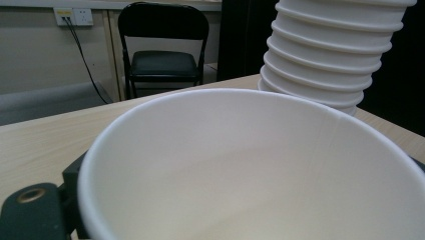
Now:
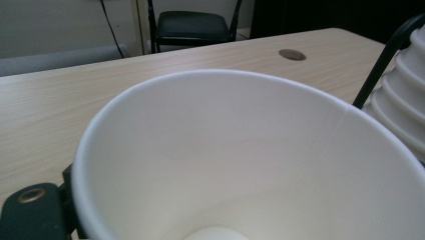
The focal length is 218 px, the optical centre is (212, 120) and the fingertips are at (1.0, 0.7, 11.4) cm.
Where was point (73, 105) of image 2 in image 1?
[60, 146]
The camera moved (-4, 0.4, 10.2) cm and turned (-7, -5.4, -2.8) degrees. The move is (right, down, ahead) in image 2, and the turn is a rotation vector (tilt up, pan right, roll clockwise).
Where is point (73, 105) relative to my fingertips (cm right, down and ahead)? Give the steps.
Match in image 1: (60, 146)
Lens distortion: small
With the camera's turn undone = (60, 146) rotated by (7, 5.4, 2.8) degrees = (89, 112)
Parallax in x = 89 - 73 = 16 px
Pixels from centre = 89 - 212 = -123 px
Depth = (focal length × move right - pixels from centre × move ahead) / parallax = (218 × (-4) - (-123) × 10.2) / 16 = (-872 - (-1254.6)) / 16 = 382.6 / 16 = 23.9 cm
Right of the camera ≈ -15.4 cm
Down from the camera ≈ -1.6 cm
Offset = (right, down, depth) - fingertips = (-15.4, -1.6, 23.9) - (1.0, 0.7, 11.4) = (-16.4, -2.3, 12.5) cm
If I closed now, would that point be between the fingertips? no
